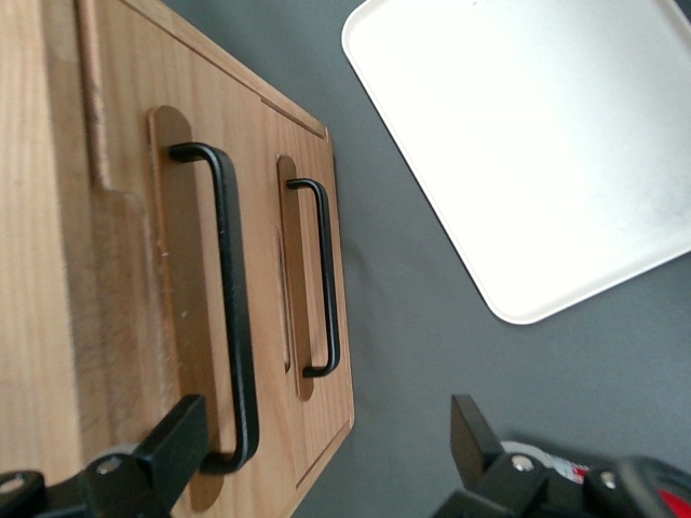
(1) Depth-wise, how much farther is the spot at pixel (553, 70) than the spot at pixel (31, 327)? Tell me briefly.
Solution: My estimate is 23 centimeters.
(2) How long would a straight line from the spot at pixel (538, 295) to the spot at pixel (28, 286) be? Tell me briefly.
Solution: Somewhere around 40 centimeters.
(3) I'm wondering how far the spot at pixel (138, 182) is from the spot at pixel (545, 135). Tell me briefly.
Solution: Estimated: 37 centimeters.
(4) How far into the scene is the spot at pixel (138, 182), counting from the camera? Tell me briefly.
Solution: Estimated at 20 centimeters.
